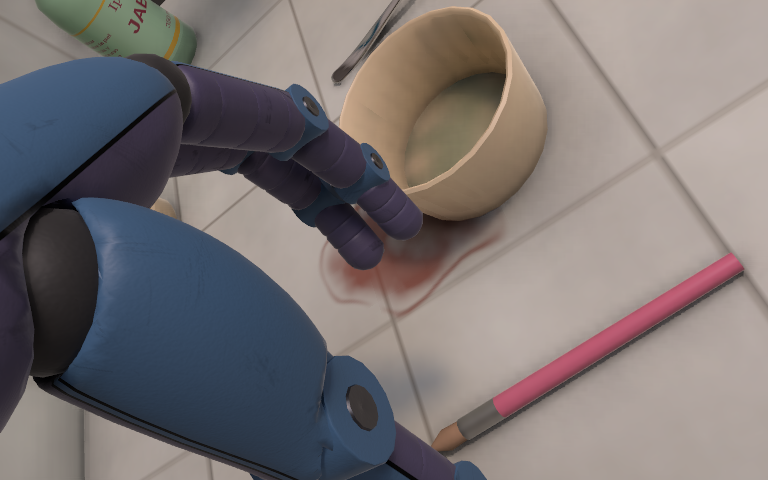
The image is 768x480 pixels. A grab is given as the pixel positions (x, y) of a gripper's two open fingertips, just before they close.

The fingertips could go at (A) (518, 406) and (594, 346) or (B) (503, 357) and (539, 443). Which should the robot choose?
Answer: B

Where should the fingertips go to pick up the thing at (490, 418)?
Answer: [[558, 332], [595, 398]]

